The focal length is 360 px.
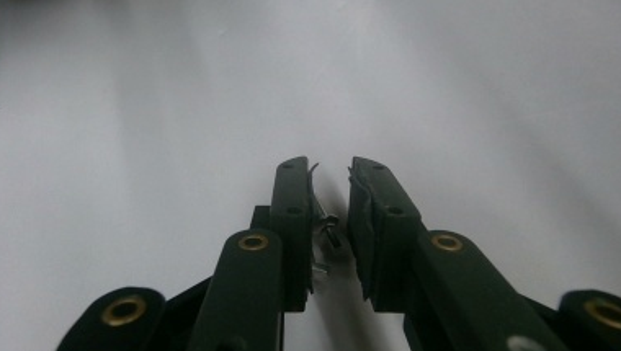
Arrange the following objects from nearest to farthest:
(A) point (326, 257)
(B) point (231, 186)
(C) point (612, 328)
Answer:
(C) point (612, 328) → (A) point (326, 257) → (B) point (231, 186)

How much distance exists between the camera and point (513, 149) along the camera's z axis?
0.122 metres

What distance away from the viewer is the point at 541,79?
134mm

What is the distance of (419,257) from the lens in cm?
6.5

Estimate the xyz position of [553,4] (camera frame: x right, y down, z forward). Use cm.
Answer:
(10.2, -7.2, 15.2)

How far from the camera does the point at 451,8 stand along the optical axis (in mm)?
156

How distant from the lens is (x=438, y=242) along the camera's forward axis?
67 millimetres

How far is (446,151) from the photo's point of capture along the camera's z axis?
0.404ft

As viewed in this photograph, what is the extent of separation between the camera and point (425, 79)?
13.9 centimetres

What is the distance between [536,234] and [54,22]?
0.231 meters

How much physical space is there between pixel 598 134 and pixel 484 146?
0.038m

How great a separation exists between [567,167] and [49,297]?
0.173m

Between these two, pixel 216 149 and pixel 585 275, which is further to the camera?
pixel 216 149

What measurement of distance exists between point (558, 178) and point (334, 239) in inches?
3.00

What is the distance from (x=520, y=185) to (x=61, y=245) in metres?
0.155

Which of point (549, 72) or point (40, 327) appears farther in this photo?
point (549, 72)

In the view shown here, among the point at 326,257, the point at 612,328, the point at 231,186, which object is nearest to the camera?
the point at 612,328

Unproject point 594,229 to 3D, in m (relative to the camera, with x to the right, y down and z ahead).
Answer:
(0.084, 0.016, 0.107)

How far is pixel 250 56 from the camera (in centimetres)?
15.3

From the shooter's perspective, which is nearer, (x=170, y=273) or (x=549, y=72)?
(x=170, y=273)

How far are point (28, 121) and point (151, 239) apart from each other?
3.36 inches

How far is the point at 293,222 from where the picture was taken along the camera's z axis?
0.231 ft

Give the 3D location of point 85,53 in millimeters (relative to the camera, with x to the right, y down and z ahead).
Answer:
(-106, -58, 164)
